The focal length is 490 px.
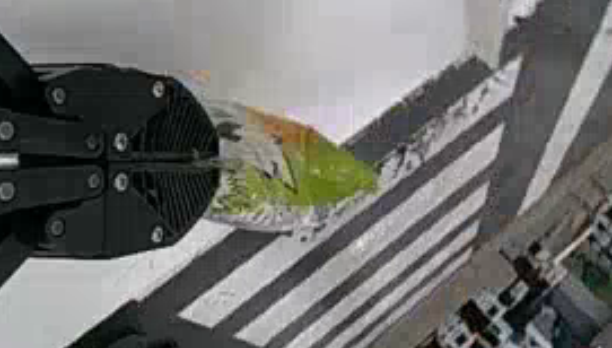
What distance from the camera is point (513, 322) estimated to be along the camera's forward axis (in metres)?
8.93

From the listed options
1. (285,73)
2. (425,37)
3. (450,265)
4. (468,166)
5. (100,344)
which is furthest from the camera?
(450,265)

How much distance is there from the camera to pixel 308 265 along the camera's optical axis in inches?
115.50

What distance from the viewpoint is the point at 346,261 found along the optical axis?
3282mm

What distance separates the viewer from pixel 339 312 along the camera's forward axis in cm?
411.3

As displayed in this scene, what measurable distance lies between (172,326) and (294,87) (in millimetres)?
2241

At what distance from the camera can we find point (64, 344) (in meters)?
0.54

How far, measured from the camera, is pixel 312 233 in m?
2.66

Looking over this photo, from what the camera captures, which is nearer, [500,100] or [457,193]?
[500,100]

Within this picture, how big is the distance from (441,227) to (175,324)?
2.52 m

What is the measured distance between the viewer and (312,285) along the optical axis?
3.25 meters

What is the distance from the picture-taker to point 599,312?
12416 millimetres

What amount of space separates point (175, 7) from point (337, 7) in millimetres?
144

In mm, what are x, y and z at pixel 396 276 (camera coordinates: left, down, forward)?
(-830, 937, 4436)

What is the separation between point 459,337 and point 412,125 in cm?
710.4

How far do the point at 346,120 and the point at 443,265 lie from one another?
206.24 inches

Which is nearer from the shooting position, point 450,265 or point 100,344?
point 100,344

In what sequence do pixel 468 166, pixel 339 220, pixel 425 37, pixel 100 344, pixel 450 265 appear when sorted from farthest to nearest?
pixel 450 265 > pixel 468 166 > pixel 339 220 > pixel 100 344 > pixel 425 37

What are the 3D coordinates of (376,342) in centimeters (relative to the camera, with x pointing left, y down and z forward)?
(-90.1, 213.6, 622.4)

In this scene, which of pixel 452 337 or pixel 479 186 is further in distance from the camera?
pixel 452 337

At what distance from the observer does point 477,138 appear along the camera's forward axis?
10.253 ft

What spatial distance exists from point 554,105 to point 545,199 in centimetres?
300.5

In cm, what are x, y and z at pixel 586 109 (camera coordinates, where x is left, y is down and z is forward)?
(-267.7, -61.5, 436.6)
